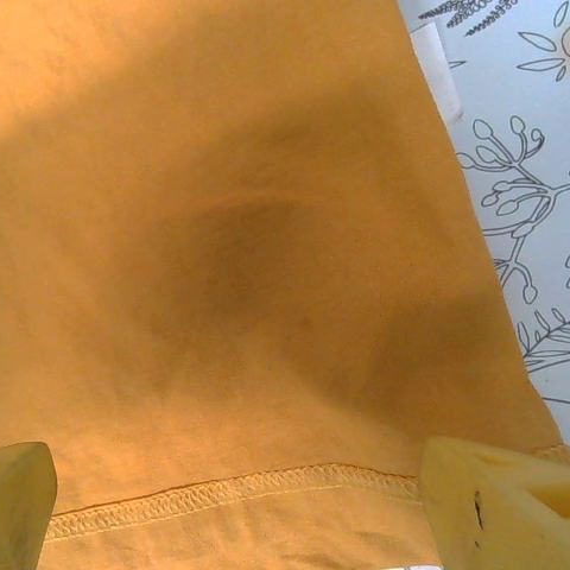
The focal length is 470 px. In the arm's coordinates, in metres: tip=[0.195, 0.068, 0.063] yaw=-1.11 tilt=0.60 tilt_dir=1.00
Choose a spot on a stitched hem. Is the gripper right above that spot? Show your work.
Stitched hem: at (171, 504)
Going straight down, the gripper lands at: (290, 411)
Offset right in the picture: about -0.040 m
Offset up in the picture: about -0.033 m
Picture right, in the arm's axes = (cos(yaw), sin(yaw)) = (cos(-1.11), sin(-1.11)) = (0.445, -0.896)
Picture up, in the arm's axes = (-sin(yaw), cos(yaw)) = (0.896, 0.445)
Move = offset right * picture right + offset up * picture up = -0.040 * (0.445, -0.896) + (-0.033) * (0.896, 0.445) = (-0.047, 0.021) m
Target = tip + move = (0.195, 0.068) + (-0.047, 0.021) = (0.148, 0.089) m
Length of the move = sqrt((-0.047)^2 + 0.021^2) = 0.051 m
Lined up (within 0.02 m)? 0.051 >= 0.02, so no
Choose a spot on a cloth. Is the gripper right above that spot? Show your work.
Cloth: at (165, 242)
Going straight down, the gripper lands at: (290, 411)
Offset right in the picture: about -0.040 m
Offset up in the picture: about 0.054 m
Picture right, in the arm's axes = (cos(yaw), sin(yaw)) = (cos(-1.11), sin(-1.11)) = (0.445, -0.896)
Picture up, in the arm's axes = (-sin(yaw), cos(yaw)) = (0.896, 0.445)
Move = offset right * picture right + offset up * picture up = -0.040 * (0.445, -0.896) + 0.054 * (0.896, 0.445) = (0.031, 0.060) m
Target = tip + move = (0.195, 0.068) + (0.031, 0.060) = (0.226, 0.128) m
Length of the move = sqrt(0.031^2 + 0.060^2) = 0.068 m
Lined up (within 0.02 m)? 0.068 >= 0.02, so no
